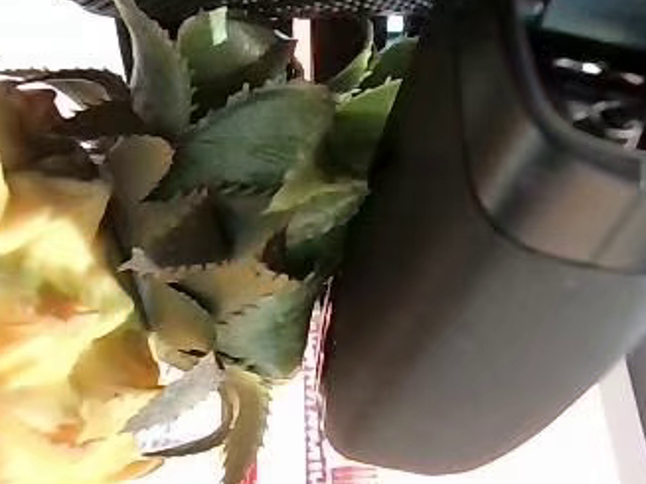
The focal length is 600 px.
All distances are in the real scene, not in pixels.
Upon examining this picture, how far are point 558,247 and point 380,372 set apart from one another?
31 millimetres

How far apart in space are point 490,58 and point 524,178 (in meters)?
0.01

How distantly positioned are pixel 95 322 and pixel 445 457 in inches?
2.04

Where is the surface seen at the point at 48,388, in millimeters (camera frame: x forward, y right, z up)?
(86, -39, -21)

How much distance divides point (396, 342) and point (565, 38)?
0.122ft

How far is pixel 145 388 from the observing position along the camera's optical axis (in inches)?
3.59

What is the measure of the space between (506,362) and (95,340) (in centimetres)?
5.6

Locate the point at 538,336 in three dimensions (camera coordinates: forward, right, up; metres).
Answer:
(0.063, 0.022, -0.010)

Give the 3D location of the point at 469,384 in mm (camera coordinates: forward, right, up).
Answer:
(71, 17, -16)

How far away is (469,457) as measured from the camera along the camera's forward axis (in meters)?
0.09

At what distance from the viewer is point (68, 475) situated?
92 millimetres

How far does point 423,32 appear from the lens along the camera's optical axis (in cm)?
6.4

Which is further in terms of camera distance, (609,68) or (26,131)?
(26,131)

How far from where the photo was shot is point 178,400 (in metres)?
0.09

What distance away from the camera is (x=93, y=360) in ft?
0.29

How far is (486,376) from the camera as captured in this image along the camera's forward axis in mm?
69

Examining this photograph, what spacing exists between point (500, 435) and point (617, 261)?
35 mm

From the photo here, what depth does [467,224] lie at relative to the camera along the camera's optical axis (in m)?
0.06

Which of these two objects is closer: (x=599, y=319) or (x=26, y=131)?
(x=599, y=319)

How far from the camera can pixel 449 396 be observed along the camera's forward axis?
0.07 meters
